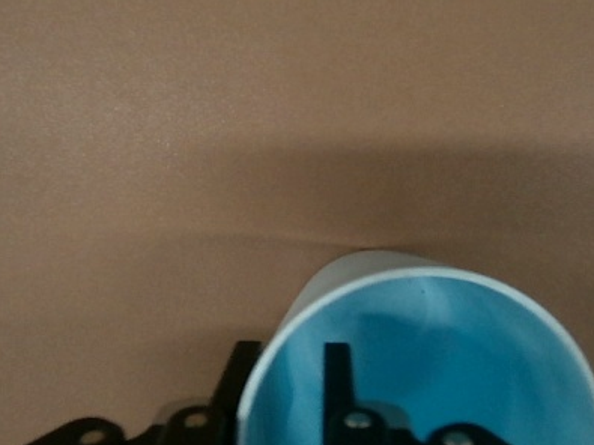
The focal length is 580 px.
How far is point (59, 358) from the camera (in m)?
0.196
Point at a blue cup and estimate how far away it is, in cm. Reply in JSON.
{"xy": [451, 346], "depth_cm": 18.9}
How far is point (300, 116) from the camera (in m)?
0.197
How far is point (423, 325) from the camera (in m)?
0.194
